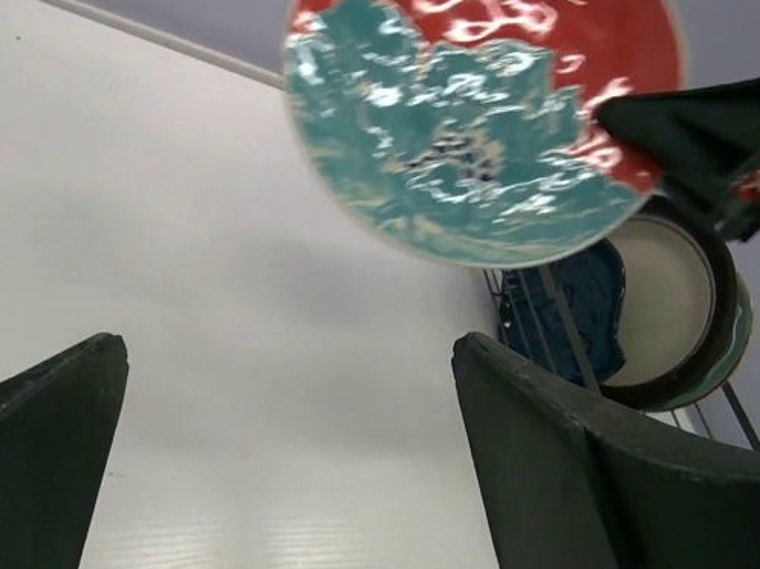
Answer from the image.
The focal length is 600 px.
Align with the plate at pixel x=459, y=37: left or right?
=> right
Give the along-axis distance from the fingertip plane to the plate at pixel x=459, y=37. Report lengths in m.
=> 0.221 m
